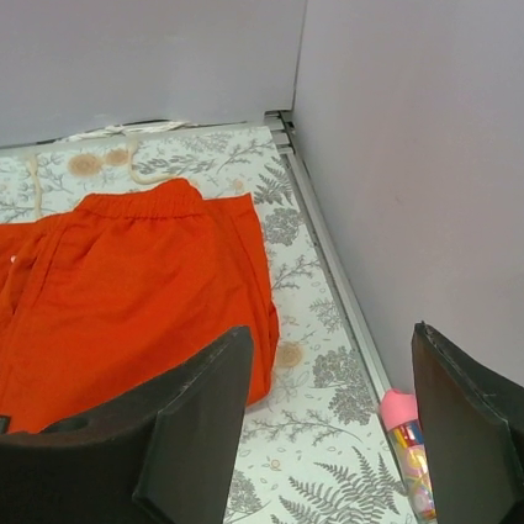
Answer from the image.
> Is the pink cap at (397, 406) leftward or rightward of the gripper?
right
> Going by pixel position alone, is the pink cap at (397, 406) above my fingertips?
no
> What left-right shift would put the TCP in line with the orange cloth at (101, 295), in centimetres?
left by 23.6 centimetres
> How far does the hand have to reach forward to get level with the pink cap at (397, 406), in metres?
about 0.140 metres
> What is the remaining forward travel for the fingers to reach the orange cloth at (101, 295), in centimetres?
about 21.4 centimetres
